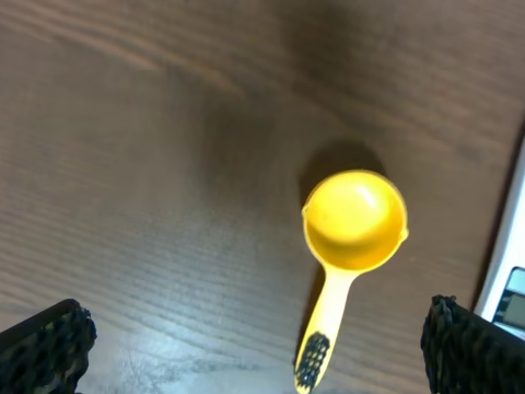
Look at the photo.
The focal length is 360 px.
Prompt: If the yellow scoop at (353, 212) were removed, would the number of items to the left of the gripper, from the camera's view, go down?
Response: no

Prompt: Would a leftward sideways sweep of the gripper, in the camera's view, be the direction that could clip the yellow scoop at (353, 212)?
Response: no

